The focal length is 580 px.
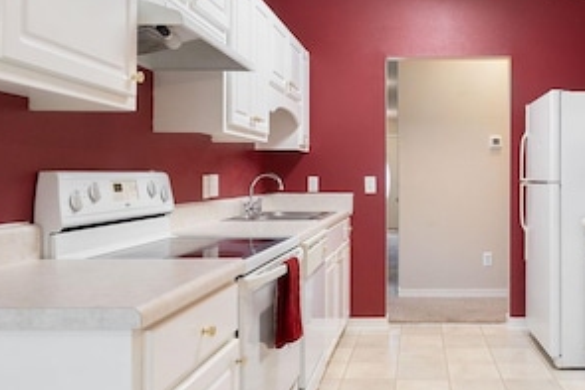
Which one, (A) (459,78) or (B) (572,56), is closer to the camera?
(B) (572,56)

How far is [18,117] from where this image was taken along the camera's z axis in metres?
1.88

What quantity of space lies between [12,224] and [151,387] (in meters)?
0.83

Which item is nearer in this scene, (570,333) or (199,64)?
(199,64)

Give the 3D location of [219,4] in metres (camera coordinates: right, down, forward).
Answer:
(-0.31, -0.86, 2.75)

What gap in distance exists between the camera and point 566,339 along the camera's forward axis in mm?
3301

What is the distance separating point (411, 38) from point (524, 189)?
1.45 meters

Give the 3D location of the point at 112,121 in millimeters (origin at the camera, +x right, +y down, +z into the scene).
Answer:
(-652, -282, 2396)

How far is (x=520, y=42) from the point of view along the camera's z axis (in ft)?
13.9

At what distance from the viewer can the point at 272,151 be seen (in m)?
4.55

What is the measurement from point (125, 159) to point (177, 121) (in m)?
0.34

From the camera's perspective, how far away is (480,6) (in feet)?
14.1

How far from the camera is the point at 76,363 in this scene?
4.12ft

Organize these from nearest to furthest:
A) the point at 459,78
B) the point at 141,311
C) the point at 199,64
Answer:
1. the point at 141,311
2. the point at 199,64
3. the point at 459,78

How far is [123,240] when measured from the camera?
2.35 metres

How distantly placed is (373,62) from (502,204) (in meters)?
2.05

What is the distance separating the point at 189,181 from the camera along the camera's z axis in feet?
10.4

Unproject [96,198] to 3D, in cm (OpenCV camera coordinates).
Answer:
(-63, 1, 216)

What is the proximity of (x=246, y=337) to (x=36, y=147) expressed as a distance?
2.82ft

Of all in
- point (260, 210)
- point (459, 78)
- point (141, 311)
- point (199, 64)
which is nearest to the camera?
point (141, 311)

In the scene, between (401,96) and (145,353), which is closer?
(145,353)

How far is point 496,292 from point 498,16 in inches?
103

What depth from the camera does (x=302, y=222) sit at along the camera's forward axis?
10.6 feet
